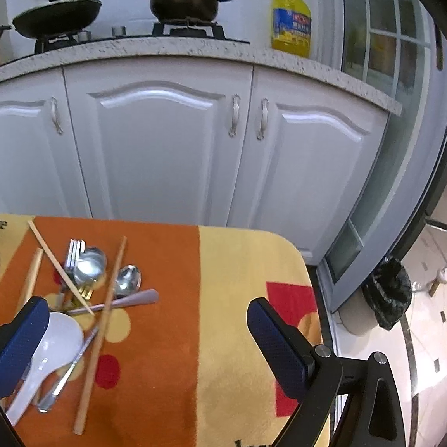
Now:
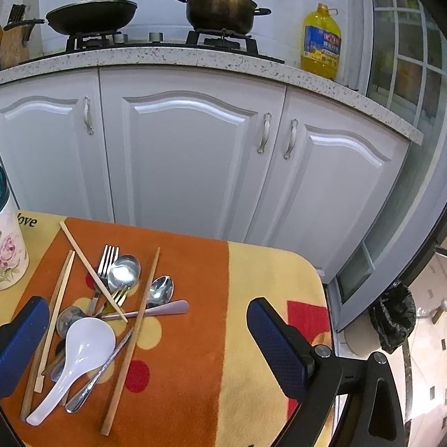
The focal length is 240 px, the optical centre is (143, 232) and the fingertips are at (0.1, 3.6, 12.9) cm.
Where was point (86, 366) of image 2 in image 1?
[54, 364]
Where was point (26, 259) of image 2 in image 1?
out of view
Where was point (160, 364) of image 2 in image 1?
[130, 358]
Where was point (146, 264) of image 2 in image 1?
[111, 255]
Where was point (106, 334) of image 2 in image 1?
[72, 329]
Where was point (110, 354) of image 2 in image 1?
[78, 350]
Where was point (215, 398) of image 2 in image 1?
[193, 392]
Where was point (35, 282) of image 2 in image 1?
[6, 282]
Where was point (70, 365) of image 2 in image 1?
[38, 364]
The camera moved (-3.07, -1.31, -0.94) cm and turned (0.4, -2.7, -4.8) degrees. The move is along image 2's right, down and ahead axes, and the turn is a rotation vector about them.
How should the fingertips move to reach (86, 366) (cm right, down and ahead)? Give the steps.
Match in image 1: (54, 364)
Lens distortion: too large to triangulate
Depth ≈ 20.8 cm
Right of the camera ≈ -5.7 cm
Down from the camera ≈ 13.4 cm
Offset = (right, down, depth) - fingertips = (-5.7, 13.4, 20.8) - (0.1, 3.6, 12.9) = (-5.8, 9.8, 7.9) cm
Between the fingers? no
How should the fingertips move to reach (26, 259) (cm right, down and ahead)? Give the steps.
Match in image 1: out of view, so can't triangulate
Depth ≈ 31.5 cm
Right of the camera ≈ -16.9 cm
Down from the camera ≈ 3.9 cm
Offset = (right, down, depth) - fingertips = (-16.9, 3.9, 31.5) - (0.1, 3.6, 12.9) = (-17.0, 0.3, 18.6) cm
Between the fingers? no
